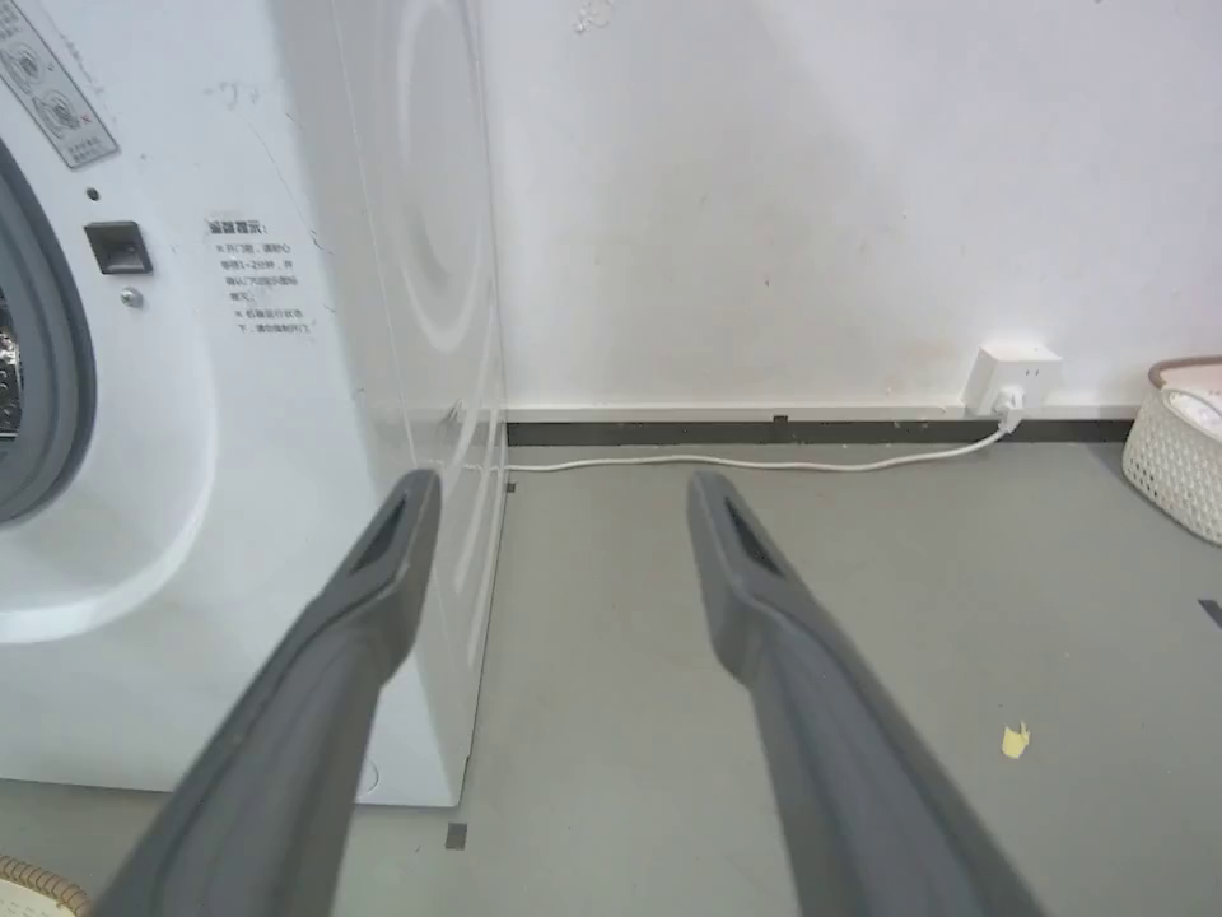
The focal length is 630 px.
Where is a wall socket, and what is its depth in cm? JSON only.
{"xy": [1016, 364], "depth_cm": 79.8}
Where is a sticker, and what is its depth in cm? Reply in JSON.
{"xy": [15, 55], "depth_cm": 21.7}
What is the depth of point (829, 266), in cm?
76.0
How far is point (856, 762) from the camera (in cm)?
6.3
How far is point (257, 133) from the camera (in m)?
0.213
